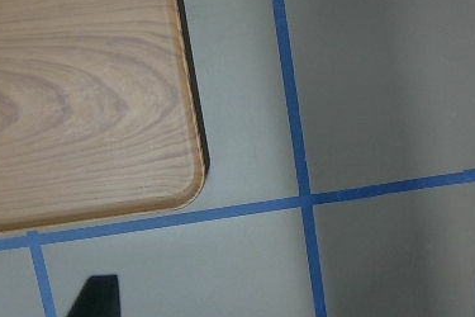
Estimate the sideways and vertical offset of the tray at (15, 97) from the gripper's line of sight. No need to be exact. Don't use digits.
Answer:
left twenty-one centimetres and up zero centimetres
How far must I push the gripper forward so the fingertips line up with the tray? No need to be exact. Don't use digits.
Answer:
thirty-three centimetres
